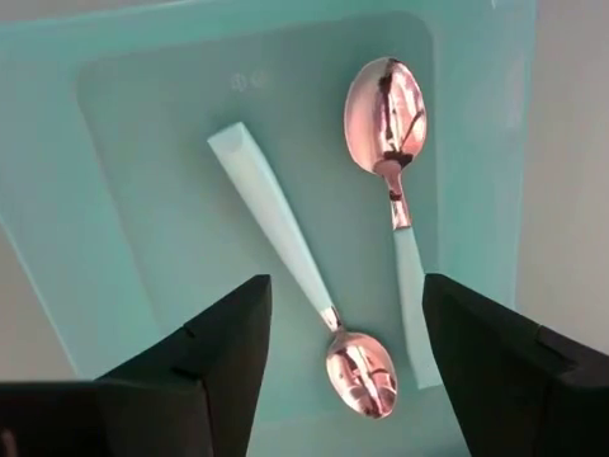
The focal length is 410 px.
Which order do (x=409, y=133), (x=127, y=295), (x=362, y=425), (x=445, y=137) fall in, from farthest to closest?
(x=362, y=425)
(x=127, y=295)
(x=445, y=137)
(x=409, y=133)

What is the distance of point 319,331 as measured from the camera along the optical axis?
0.809ft

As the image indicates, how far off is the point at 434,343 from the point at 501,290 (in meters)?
0.168

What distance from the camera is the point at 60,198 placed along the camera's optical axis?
0.695 feet

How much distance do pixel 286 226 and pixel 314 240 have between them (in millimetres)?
18

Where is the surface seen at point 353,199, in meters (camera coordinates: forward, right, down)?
(0.217, 0.026, -0.015)

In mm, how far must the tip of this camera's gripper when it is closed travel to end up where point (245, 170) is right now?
114

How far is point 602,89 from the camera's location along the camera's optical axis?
0.661 feet

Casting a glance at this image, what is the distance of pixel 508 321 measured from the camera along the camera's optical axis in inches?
3.02

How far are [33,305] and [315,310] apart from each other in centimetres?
15.7

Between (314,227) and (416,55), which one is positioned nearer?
(416,55)

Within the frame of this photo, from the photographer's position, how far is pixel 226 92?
0.195 m

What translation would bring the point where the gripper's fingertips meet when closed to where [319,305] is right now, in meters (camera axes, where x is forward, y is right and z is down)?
(0.129, -0.006, 0.026)

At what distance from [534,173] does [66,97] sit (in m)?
0.237

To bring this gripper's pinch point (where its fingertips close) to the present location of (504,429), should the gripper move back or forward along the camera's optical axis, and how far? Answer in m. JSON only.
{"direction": "back", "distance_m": 0.037}

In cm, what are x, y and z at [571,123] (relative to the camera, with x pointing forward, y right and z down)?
(20.7, 13.8, -5.4)

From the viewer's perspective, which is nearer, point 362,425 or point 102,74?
point 102,74

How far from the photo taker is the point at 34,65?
0.189m

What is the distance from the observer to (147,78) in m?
0.192

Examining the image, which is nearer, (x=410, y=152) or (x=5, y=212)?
(x=410, y=152)

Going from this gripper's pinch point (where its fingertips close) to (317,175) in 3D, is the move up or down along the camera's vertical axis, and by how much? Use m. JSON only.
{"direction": "up", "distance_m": 0.045}

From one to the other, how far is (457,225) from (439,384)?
107 millimetres

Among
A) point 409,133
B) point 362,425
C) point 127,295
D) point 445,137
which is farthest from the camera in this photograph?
point 362,425

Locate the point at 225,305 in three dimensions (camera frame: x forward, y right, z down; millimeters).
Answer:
(85, -16, 16)

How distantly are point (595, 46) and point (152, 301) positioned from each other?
264 millimetres

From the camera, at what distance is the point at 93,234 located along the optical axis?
219mm

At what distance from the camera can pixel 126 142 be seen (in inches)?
7.98
